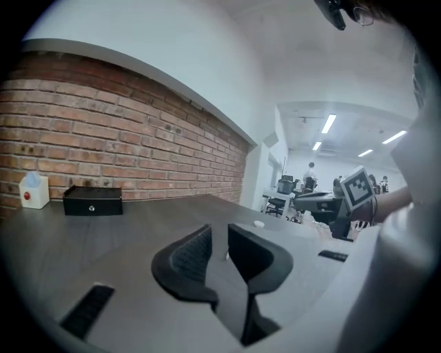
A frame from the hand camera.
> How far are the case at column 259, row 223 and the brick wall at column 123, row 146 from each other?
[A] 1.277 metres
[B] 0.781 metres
B
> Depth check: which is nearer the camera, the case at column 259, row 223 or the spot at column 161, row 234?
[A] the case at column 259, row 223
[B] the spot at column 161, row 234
B
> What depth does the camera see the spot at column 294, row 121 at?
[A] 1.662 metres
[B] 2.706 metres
B
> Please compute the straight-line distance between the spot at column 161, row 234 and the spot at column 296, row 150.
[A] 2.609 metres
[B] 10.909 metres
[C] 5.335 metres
C
